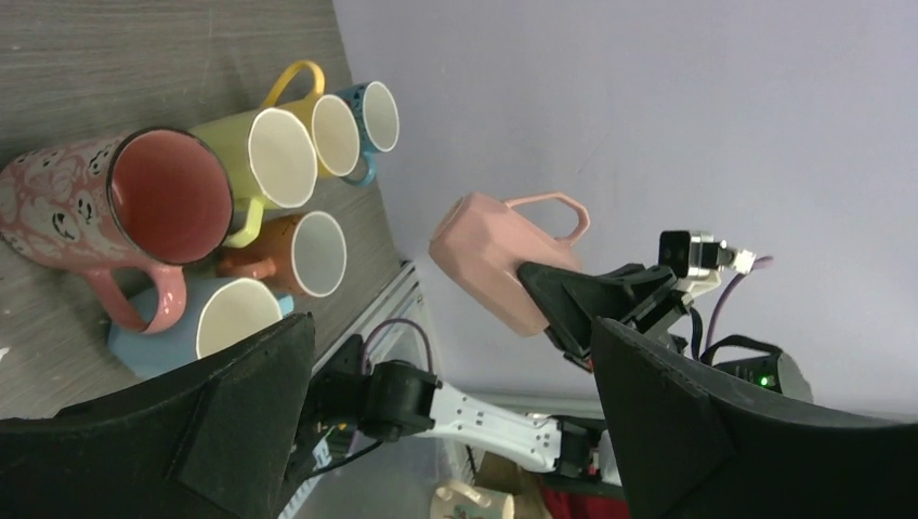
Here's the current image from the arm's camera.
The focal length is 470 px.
1. Which way is the orange mug at pixel [294, 256] from the fingertips, left or right, and how far?
left by 6.1 inches
2. How far away along the pointing direction is the orange mug at pixel [294, 256] from the gripper fingertips?
8.2 inches
